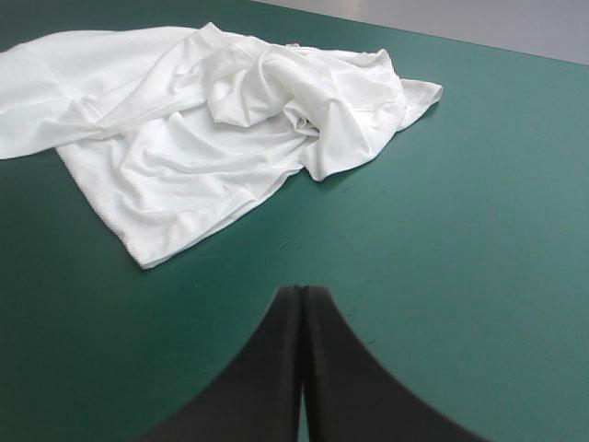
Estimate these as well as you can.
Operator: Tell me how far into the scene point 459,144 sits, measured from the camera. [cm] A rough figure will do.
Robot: 48 cm.
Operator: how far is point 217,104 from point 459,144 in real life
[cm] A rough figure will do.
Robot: 26 cm.
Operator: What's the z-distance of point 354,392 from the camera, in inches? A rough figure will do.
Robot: 3 in.
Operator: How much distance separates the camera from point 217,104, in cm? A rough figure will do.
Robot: 48 cm.
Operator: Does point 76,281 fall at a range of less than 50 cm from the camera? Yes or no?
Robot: Yes.
